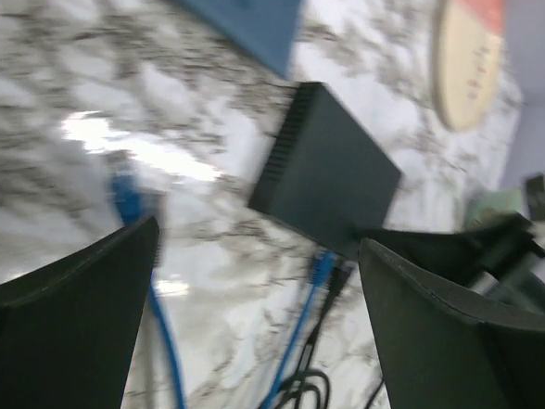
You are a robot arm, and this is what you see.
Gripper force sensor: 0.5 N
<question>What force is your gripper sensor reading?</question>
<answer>0.5 N</answer>
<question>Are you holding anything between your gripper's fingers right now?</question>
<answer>No, there is nothing held between my gripper's fingers.</answer>
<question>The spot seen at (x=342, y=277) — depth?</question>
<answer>Depth: 33 cm.</answer>
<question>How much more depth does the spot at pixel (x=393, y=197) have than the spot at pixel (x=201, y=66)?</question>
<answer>Estimated 14 cm.</answer>
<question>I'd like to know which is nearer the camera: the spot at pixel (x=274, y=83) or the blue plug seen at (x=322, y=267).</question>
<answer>Should be the spot at pixel (x=274, y=83).</answer>
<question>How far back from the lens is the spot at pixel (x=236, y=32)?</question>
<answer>Looks like 20 cm.</answer>
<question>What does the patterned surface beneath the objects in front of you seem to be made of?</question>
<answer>It seems to be made of marble or a marble-look material.</answer>
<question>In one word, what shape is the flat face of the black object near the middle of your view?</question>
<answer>Rectangular</answer>
